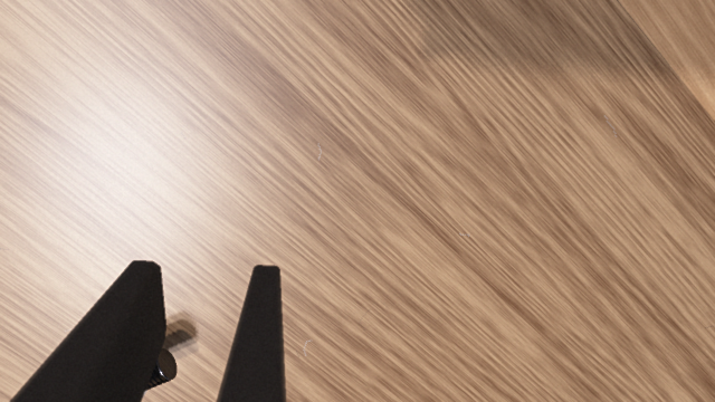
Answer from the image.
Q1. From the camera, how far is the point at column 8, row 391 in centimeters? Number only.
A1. 27.8

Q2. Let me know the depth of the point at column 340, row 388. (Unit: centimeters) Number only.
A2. 27.6

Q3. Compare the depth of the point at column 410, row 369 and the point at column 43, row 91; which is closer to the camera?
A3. point at column 43, row 91

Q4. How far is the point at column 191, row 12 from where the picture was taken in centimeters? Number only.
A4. 20.9

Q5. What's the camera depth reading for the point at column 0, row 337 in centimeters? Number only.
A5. 26.6

